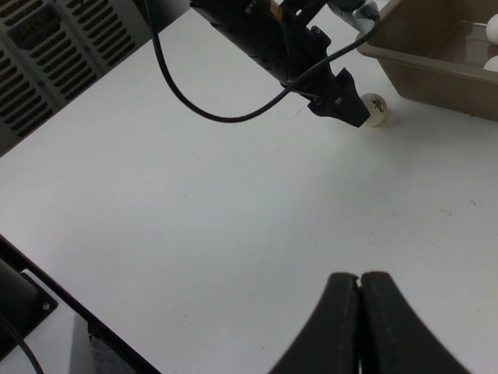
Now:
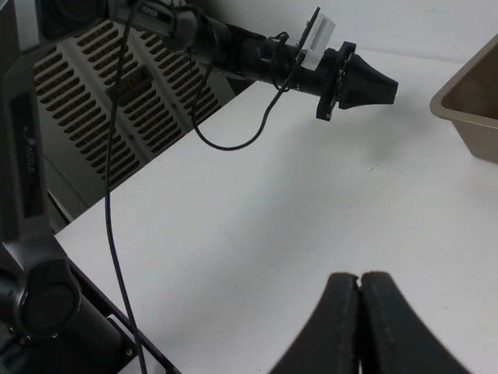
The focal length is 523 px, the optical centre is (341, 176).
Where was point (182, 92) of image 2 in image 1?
[95, 34]
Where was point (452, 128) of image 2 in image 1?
[379, 66]
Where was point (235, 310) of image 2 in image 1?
[160, 258]
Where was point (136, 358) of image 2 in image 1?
[54, 311]
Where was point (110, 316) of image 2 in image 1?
[24, 271]
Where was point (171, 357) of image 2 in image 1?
[94, 309]
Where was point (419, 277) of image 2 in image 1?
[346, 216]
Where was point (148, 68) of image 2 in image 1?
[54, 7]
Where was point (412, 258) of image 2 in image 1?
[339, 198]
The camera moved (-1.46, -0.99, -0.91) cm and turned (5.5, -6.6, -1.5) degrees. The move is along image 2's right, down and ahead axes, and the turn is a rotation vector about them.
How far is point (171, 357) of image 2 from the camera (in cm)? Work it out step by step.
Same point in image 1: (94, 309)
Lens distortion: small
With the camera's turn undone = (94, 309) rotated by (-5.5, 6.6, 1.5) degrees = (155, 351)
Parallax in x = 155 - 171 = -16 px
Pixels from centre = 155 - 341 = -186 px
Depth = (focal length × move right - pixels from centre × move ahead) / parallax = (523 × (-1.46) - (-186) × (-0.91)) / (-16) = (-763.58 - 169.26) / (-16) = -932.84 / (-16) = 58.3 cm
